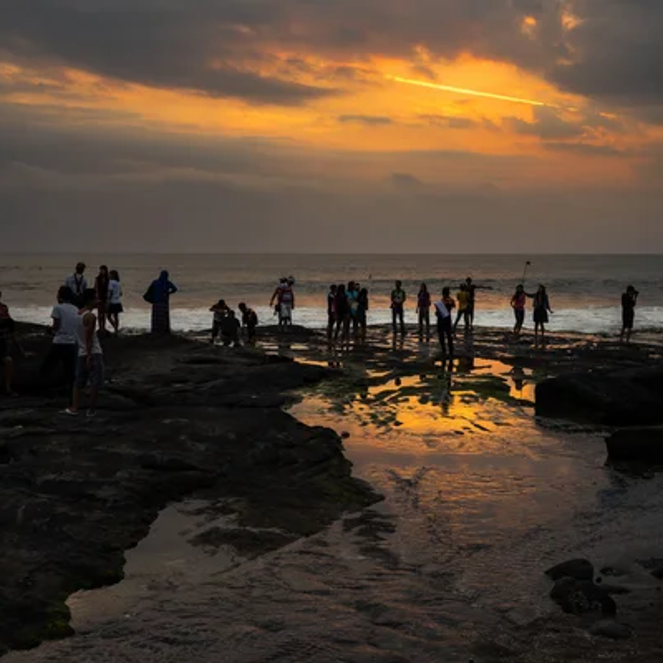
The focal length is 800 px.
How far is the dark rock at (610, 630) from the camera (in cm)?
715.8
